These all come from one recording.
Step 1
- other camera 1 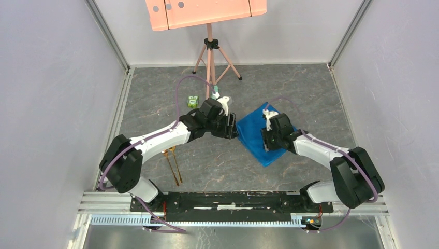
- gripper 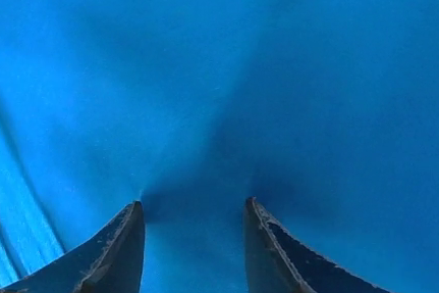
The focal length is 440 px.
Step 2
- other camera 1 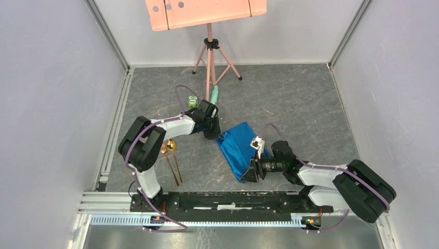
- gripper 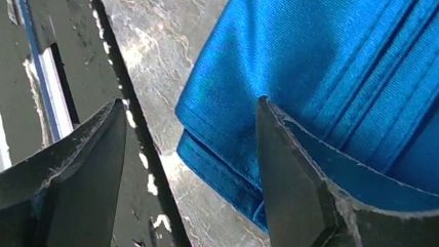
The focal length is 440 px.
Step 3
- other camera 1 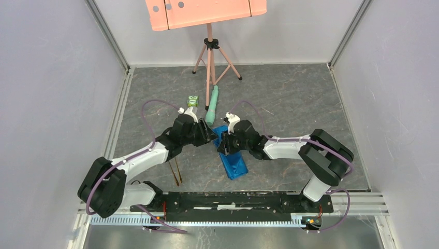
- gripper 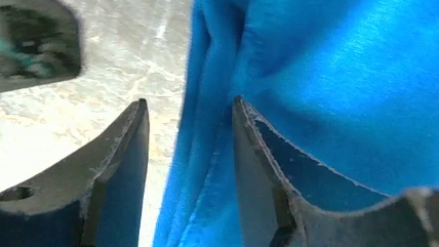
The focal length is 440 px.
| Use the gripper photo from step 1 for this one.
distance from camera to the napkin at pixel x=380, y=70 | 0.131 m |
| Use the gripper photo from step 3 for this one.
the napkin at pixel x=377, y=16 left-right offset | right by 0.058 m |
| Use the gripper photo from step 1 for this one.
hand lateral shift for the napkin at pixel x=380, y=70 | right by 0.056 m |
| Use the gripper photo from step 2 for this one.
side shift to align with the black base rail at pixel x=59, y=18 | left by 0.078 m |
